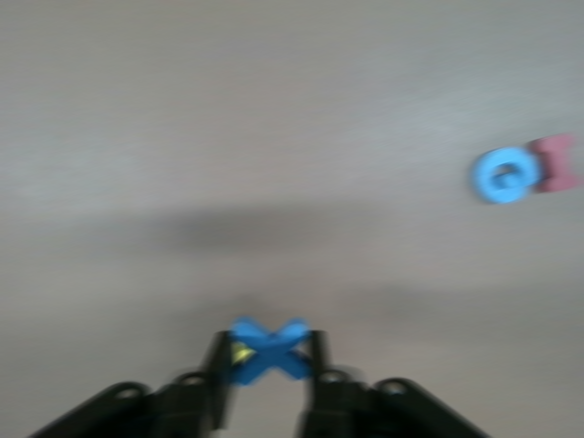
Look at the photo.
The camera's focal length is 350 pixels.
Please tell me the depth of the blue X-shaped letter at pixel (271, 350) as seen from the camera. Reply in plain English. Looks like 0.148 meters.
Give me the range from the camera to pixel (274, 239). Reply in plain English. I'd estimate 0.228 meters.
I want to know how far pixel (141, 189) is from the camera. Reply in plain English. 0.233 meters, roughly.
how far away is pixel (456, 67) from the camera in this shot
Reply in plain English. Looks like 0.204 meters.
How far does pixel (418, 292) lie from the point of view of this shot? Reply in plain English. I'd say 0.222 meters.
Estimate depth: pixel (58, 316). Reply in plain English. Somewhere near 0.252 meters.
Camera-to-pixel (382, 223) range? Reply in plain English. Roughly 0.219 meters.
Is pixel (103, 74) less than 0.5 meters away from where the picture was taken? Yes
